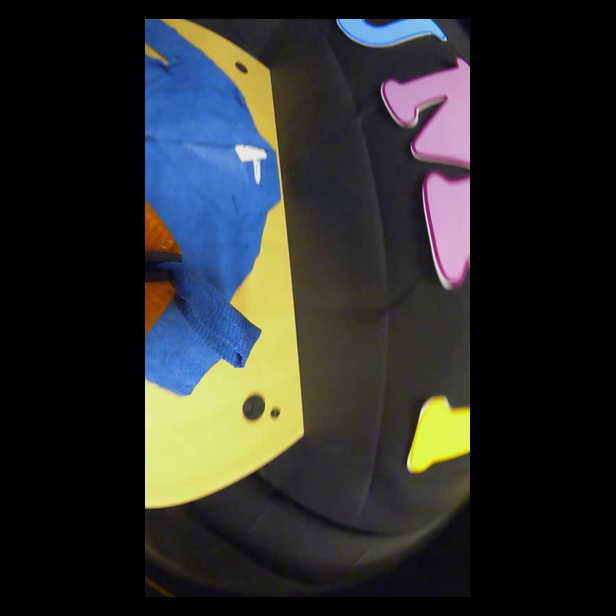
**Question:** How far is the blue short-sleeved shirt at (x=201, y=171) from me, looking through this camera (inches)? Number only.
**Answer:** 9.8

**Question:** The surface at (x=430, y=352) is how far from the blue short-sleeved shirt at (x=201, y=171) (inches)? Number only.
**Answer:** 18.2

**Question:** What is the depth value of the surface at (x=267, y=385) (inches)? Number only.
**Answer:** 15.3

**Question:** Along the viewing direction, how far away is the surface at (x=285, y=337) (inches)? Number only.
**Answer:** 17.4

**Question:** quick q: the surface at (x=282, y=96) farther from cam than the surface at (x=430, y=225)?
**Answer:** yes

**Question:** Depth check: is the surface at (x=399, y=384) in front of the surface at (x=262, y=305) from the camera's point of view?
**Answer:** yes

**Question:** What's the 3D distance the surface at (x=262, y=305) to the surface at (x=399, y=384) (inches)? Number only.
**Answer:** 11.6

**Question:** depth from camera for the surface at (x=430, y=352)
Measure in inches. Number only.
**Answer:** 10.6

